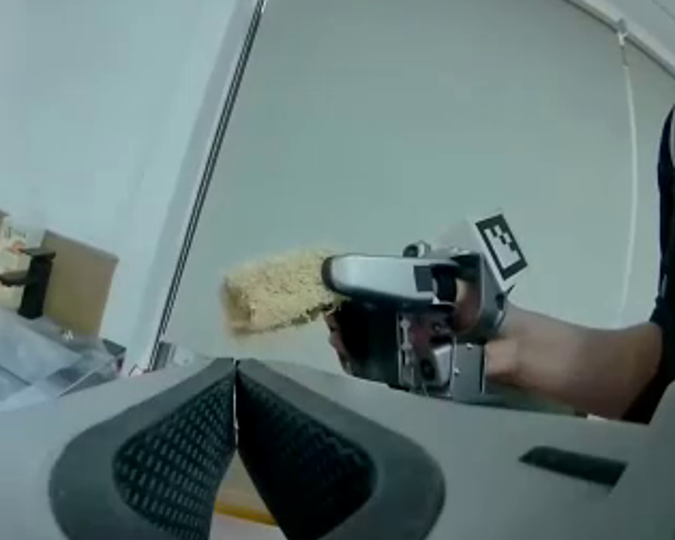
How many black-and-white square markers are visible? There is one black-and-white square marker visible.
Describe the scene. A person's arm reaches in from the right with a metallic hand-held gripper, which holds a fuzzy, pale yellow object in front of a plain grey-green surface. Two dark, textured gripper fingers are in the foreground. On the left are a brown box-like item and some clear plastic.
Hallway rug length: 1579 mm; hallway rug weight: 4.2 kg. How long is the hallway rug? The hallway rug is 1579 mm long.
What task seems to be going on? Holding a fuzzy yellow object with a gripper, perhaps for cleaning.
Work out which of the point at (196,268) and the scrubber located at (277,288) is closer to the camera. the scrubber located at (277,288)
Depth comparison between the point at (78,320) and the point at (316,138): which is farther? the point at (316,138)
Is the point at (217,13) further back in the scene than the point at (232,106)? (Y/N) N
